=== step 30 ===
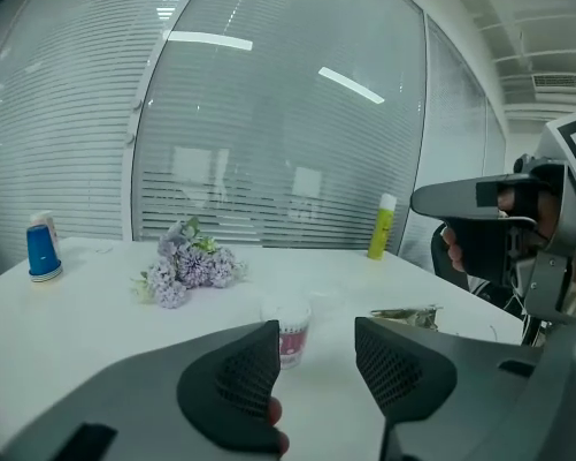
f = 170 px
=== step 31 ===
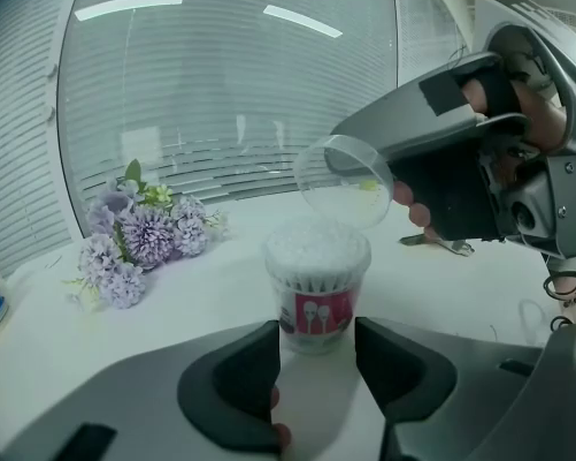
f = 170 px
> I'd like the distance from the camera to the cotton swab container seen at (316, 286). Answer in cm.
7.0 cm
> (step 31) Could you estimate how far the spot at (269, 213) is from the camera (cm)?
33.8 cm
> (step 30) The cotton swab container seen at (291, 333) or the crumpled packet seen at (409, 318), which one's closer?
the cotton swab container
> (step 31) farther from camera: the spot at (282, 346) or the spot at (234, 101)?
the spot at (234, 101)
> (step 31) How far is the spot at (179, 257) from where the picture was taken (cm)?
20.4 cm
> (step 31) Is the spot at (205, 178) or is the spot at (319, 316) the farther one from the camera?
the spot at (205, 178)
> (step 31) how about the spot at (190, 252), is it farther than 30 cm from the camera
nope
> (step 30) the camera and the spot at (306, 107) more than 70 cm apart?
nope
